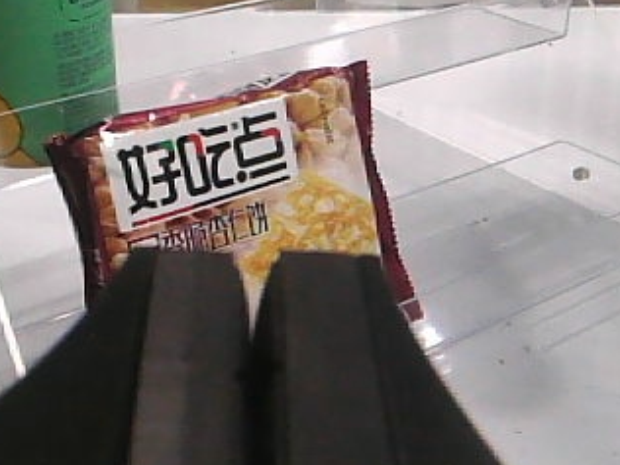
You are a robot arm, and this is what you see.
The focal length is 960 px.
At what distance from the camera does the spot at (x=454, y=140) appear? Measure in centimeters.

I'd say 65.4 cm.

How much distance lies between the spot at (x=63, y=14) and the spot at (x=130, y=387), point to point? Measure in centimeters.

Just about 29.6 cm.

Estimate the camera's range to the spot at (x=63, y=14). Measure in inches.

Approximately 14.0 in.

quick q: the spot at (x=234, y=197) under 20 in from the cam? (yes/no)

Yes.

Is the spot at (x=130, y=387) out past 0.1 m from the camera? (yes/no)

No.

